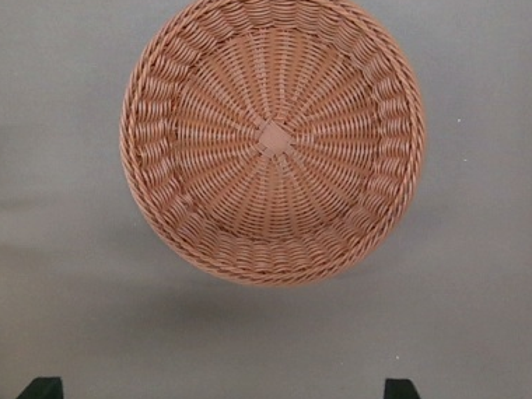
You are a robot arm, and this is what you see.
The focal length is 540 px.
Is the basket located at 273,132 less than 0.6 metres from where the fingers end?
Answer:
yes
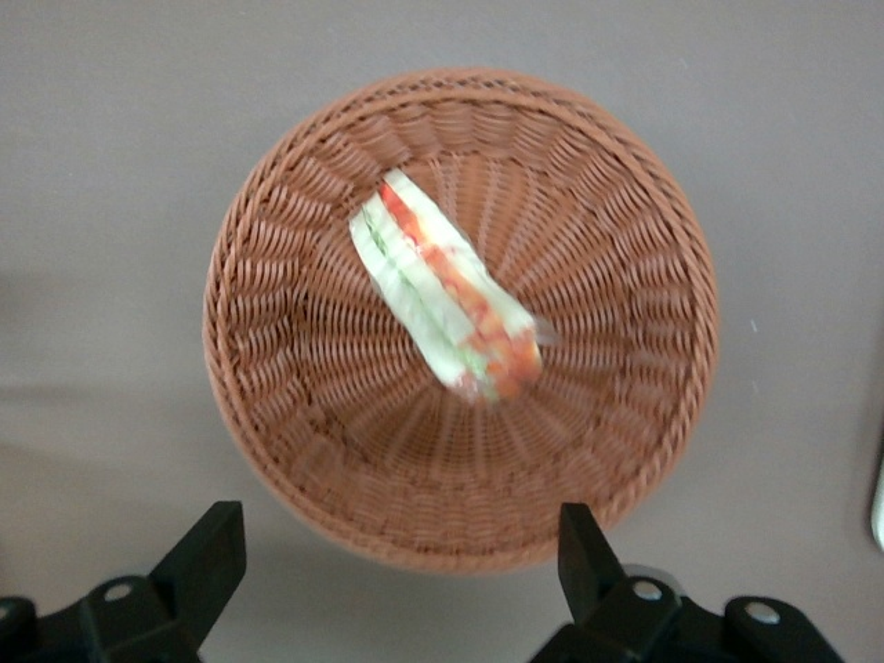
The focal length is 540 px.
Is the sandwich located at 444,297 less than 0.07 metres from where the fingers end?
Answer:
no
